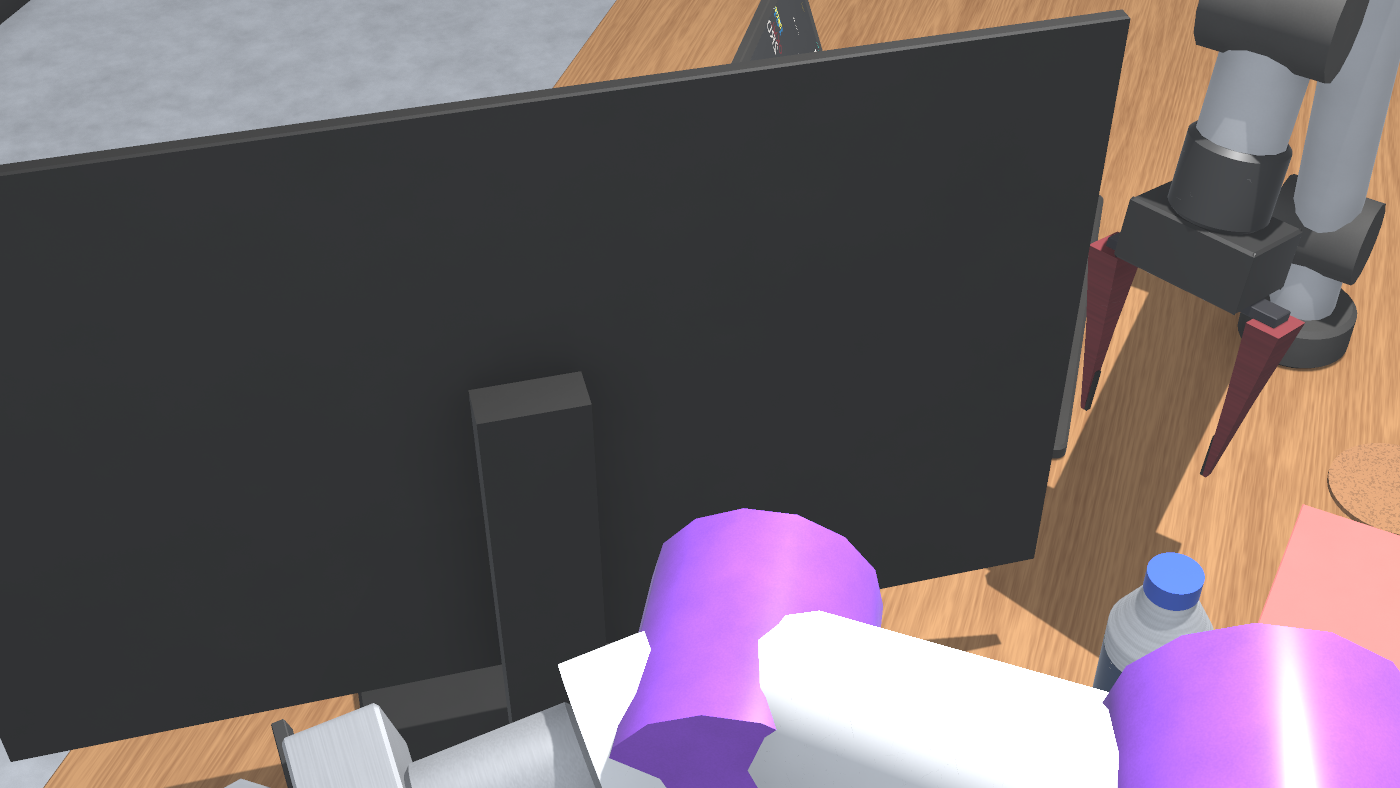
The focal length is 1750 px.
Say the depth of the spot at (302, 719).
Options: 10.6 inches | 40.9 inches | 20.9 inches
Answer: 40.9 inches
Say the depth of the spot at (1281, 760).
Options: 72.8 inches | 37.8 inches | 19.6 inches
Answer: 19.6 inches
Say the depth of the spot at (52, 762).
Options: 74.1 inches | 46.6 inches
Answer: 74.1 inches
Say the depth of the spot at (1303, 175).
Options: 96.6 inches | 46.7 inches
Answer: 46.7 inches
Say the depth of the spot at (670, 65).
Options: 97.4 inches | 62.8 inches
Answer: 62.8 inches
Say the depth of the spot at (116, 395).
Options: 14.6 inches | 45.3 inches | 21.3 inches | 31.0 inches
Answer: 31.0 inches
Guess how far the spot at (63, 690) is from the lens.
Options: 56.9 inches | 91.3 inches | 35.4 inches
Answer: 35.4 inches
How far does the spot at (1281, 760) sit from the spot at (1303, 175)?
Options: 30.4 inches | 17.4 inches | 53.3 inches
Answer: 30.4 inches
